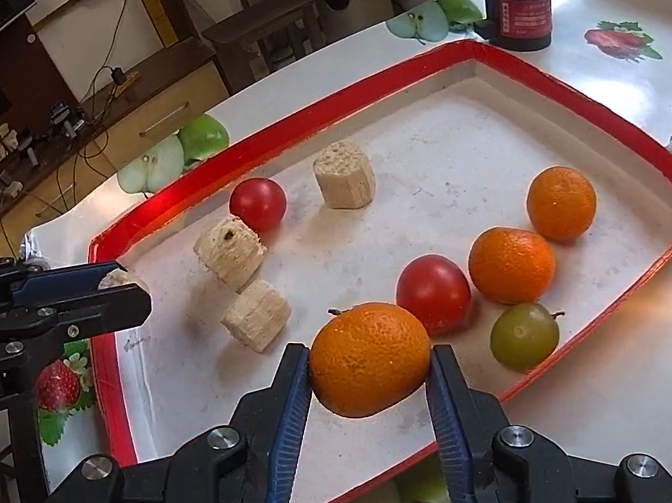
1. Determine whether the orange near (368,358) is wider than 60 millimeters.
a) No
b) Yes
a
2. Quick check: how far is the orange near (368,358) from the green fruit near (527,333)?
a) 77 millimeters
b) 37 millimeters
a
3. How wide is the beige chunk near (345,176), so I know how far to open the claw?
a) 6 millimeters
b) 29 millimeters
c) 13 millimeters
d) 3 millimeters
b
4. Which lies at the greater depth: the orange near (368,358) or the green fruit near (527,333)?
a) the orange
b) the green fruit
b
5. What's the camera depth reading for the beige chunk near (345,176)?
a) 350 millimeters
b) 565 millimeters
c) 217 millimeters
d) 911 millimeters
c
